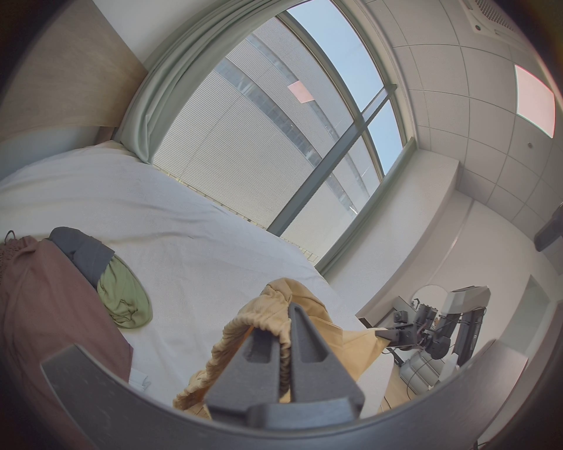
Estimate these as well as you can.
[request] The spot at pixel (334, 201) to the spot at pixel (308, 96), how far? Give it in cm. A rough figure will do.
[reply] It's about 119 centimeters.
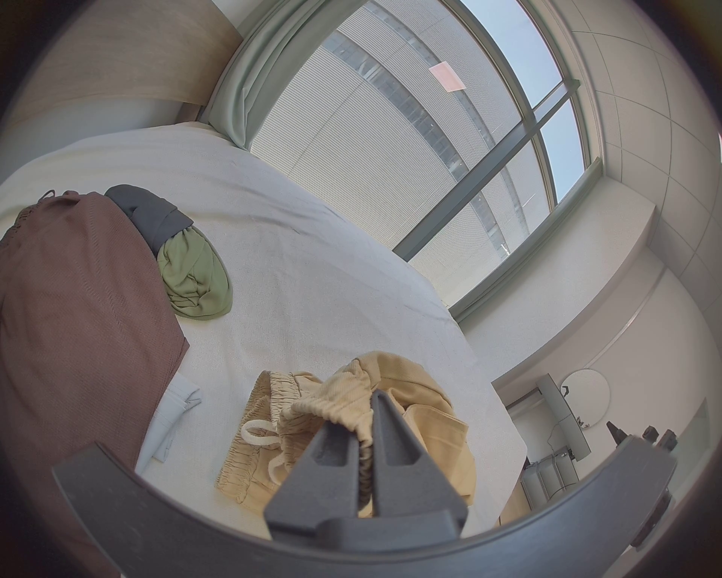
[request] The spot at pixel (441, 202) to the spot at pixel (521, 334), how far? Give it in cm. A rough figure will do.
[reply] It's about 142 centimeters.
